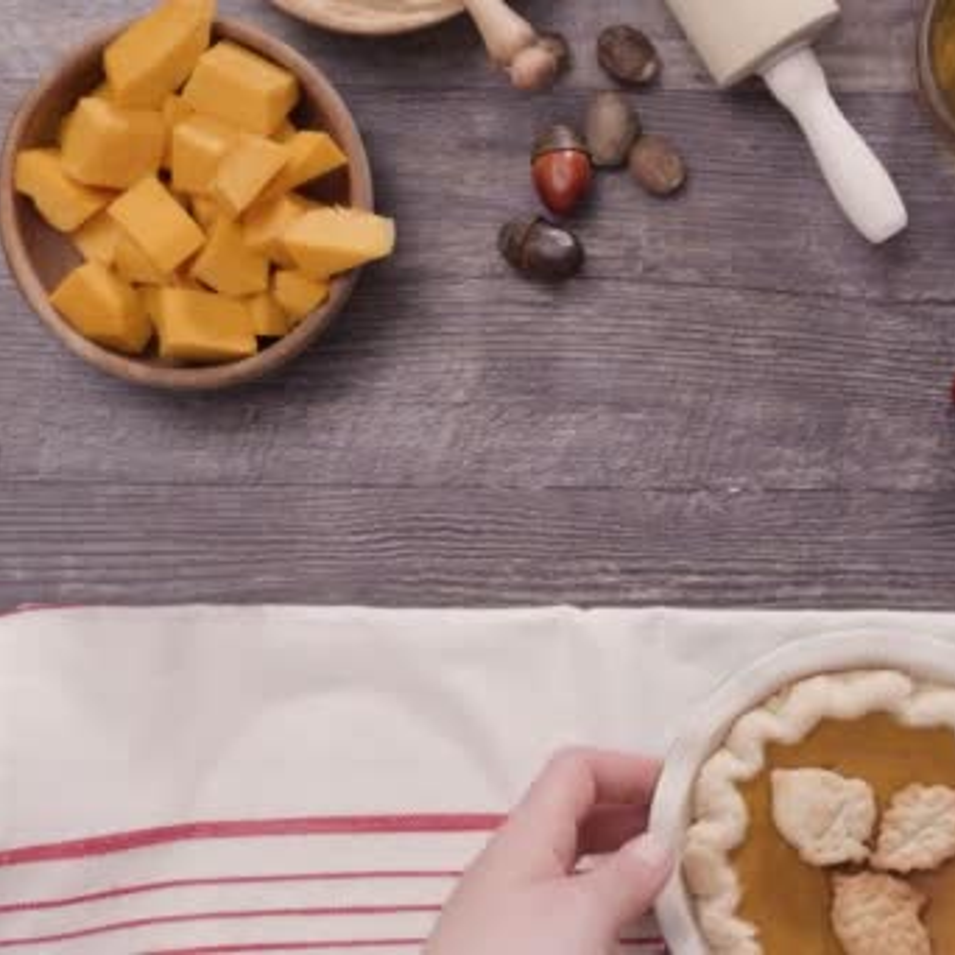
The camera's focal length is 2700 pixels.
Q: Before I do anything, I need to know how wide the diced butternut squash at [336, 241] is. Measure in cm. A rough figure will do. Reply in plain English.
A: Around 2 cm, I'd say.
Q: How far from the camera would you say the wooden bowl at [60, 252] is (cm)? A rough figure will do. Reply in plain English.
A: 93 cm from the camera.
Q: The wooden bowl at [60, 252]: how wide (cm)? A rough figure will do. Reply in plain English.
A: 13 cm or so.
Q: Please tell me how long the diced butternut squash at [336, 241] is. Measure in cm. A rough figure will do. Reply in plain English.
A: Somewhere around 4 cm.
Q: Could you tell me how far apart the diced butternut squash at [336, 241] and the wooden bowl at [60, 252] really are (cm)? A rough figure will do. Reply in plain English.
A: It comes to 10 cm.
